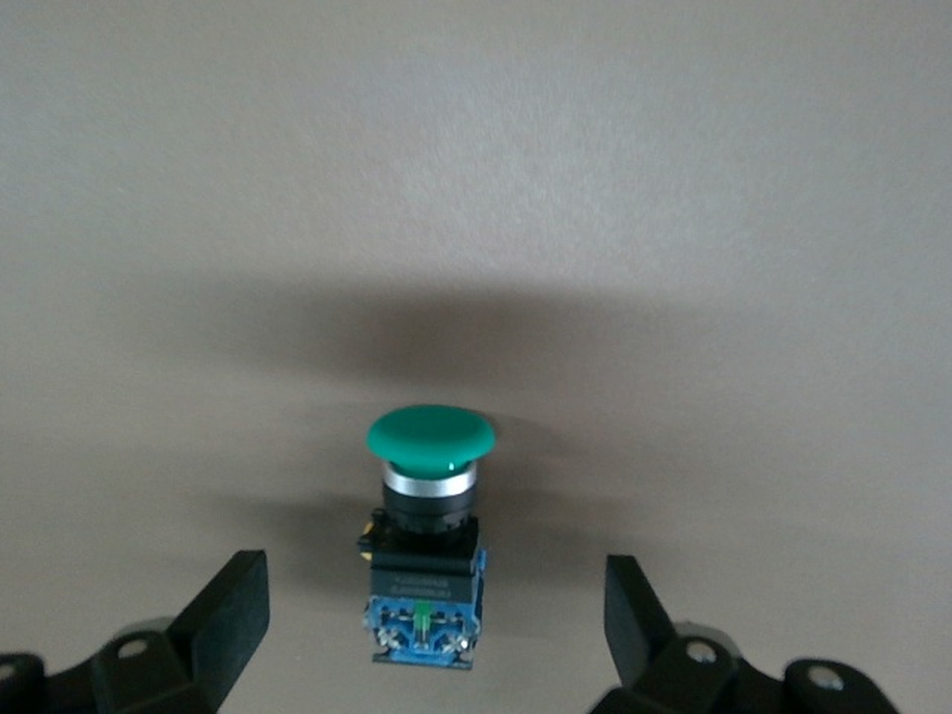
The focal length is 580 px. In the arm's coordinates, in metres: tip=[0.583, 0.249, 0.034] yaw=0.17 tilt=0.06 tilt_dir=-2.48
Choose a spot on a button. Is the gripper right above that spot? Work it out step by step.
Button: pixel (429, 522)
Spot straight below the gripper: (445, 551)
Offset right in the picture ≈ -0.005 m
Offset up in the picture ≈ 0.009 m
Picture right, in the arm's axes = (cos(yaw), sin(yaw)) = (cos(0.17), sin(0.17)) = (0.986, 0.169)
Picture up, in the arm's axes = (-sin(yaw), cos(yaw)) = (-0.169, 0.986)
Move = offset right * picture right + offset up * picture up = -0.005 * (0.986, 0.169) + 0.009 * (-0.169, 0.986) = (-0.006, 0.008) m
New position = tip + move = (0.583, 0.249) + (-0.006, 0.008) = (0.577, 0.257) m
Length of the move = sqrt((-0.006)^2 + 0.008^2) = 0.010 m
Lined up (within 0.02 m)? 0.010 < 0.02, so yes
